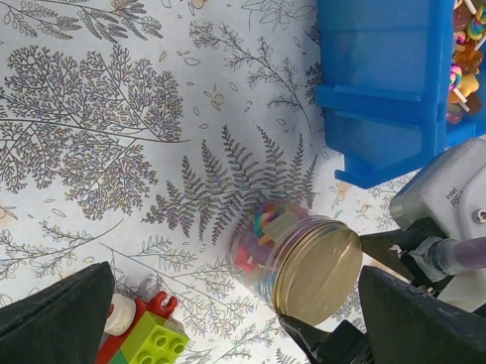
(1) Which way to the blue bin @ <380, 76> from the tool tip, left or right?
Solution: right
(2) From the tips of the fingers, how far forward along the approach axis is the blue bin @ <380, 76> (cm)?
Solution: 17.4
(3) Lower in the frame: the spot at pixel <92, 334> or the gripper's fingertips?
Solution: the spot at pixel <92, 334>
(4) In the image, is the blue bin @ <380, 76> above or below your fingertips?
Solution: above
